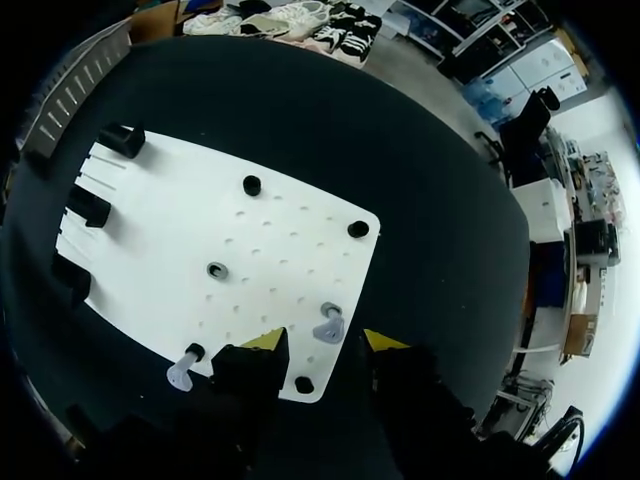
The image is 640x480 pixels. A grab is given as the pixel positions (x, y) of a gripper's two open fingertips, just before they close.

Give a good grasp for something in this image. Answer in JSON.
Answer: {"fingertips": [[315, 301], [331, 344]]}

